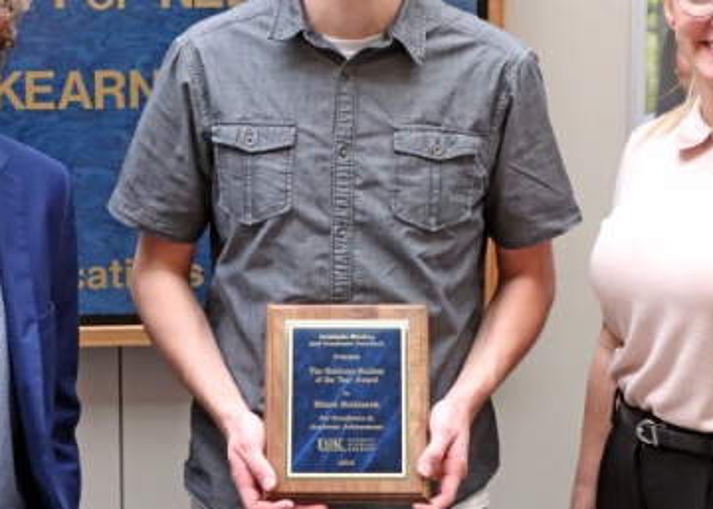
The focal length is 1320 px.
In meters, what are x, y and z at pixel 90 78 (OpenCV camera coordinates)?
(-0.59, -0.39, 2.91)

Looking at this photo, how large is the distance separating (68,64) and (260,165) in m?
0.97

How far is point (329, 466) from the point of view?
6.55 ft

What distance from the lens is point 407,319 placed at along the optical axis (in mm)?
2008

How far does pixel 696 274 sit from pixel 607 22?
1.17 meters

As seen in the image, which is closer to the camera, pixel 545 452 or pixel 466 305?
pixel 466 305

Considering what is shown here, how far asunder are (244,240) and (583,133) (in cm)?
115

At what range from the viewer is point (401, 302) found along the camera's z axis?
2.13 metres

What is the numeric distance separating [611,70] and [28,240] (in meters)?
1.56

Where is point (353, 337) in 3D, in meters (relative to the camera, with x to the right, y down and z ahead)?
(0.00, 0.12, 2.00)

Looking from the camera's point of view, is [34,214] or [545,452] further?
[545,452]

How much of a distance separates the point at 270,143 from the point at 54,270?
0.39 metres

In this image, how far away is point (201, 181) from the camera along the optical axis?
220cm

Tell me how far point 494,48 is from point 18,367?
0.91 metres

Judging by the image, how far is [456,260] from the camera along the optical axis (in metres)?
2.18

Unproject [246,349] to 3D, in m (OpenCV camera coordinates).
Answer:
(-0.18, 0.15, 2.16)

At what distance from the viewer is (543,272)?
2306 millimetres

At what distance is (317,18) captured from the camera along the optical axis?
83.8 inches

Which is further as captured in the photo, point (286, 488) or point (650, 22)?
point (650, 22)

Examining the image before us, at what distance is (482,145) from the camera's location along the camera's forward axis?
84.7 inches

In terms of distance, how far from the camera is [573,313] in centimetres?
309
